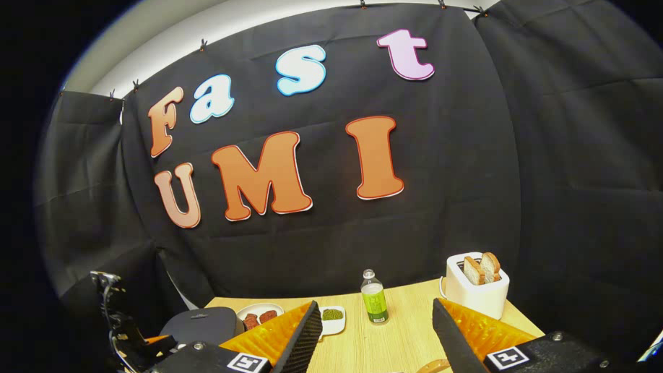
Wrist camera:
- In this picture, how far from the camera is the cooker at pixel x=201, y=326 (cm)?
- ~38.1 centimetres
- Distance of the surface at x=415, y=356 from the lens (cm)?
- ~36.2 centimetres
- Camera-to-surface at x=524, y=69 range (cm)?
- ~49.7 centimetres
- Is it the case that the surface at x=507, y=92 lies farther from the camera than the surface at x=458, y=357? Return a boolean.
- true
- At what distance from the camera does the surface at x=414, y=95 appear (cm)?
- ~69.8 centimetres
- How far away from the viewer does the surface at x=518, y=241 sit (cm)?
- ~68.2 centimetres
